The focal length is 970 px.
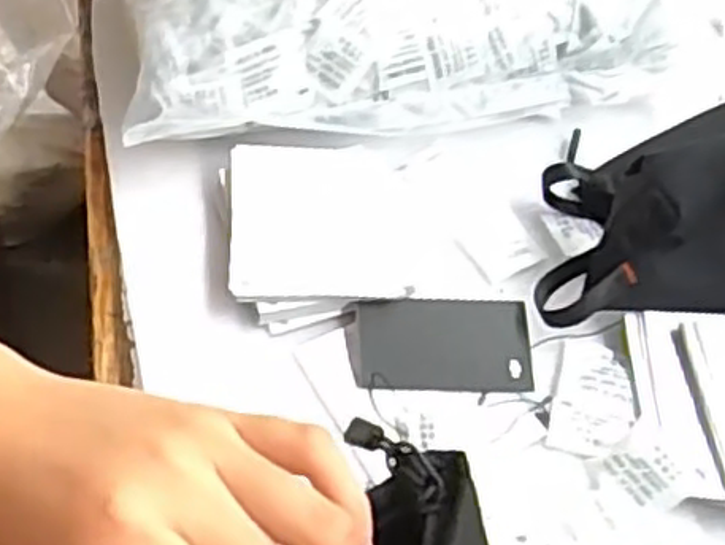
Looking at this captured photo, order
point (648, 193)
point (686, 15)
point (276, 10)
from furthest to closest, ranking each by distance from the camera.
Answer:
point (686, 15), point (276, 10), point (648, 193)

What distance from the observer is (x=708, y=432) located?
1.660 feet

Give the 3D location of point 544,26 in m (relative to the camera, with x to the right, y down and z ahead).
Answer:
(0.114, -0.155, 0.615)

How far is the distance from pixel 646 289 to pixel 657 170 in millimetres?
64

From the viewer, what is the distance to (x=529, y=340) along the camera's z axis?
1.785 feet

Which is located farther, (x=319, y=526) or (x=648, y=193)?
(x=648, y=193)

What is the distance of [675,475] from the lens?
491 millimetres

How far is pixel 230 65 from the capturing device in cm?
56.0

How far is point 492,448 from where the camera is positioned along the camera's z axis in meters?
0.503

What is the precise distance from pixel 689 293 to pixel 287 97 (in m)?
0.248

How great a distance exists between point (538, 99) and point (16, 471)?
1.486ft

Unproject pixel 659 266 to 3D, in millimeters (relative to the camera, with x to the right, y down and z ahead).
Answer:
(155, -5, 538)

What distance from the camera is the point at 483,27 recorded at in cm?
60.0

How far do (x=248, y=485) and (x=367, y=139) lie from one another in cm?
36.3

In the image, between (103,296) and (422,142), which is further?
(422,142)

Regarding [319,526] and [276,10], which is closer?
[319,526]

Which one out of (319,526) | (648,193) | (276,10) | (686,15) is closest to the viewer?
(319,526)

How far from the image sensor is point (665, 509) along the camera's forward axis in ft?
1.630

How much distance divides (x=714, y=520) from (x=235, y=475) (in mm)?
326

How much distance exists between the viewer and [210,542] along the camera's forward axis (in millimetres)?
240

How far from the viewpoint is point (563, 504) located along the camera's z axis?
48.9 cm

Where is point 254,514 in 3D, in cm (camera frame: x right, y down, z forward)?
(-2.8, 6.1, 25.0)

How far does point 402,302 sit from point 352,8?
18.0 cm
